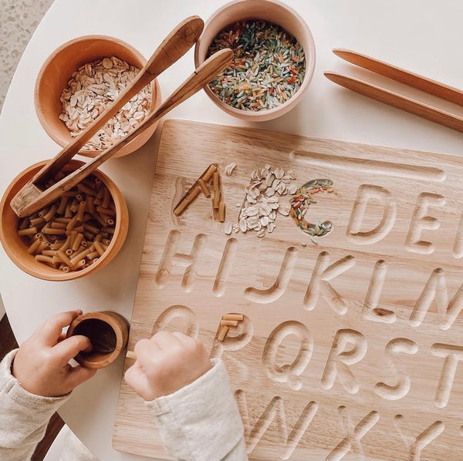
- Measure the width of the small wooden cup from the image. Answer in millimetres. Answer in a sentence.
- That'd be about 48 millimeters.
- Give me the width of the terracotta bowl with oats at <92, 92>, please. Answer in millimetres. Tell me briefly.
- Close to 100 millimeters.
- Please estimate how far the wooden tong at <146, 75> lies from the terracotta bowl with oats at <92, 92>. Answer in millimetres. Tell me briefly.
- Best guess: 69 millimeters.
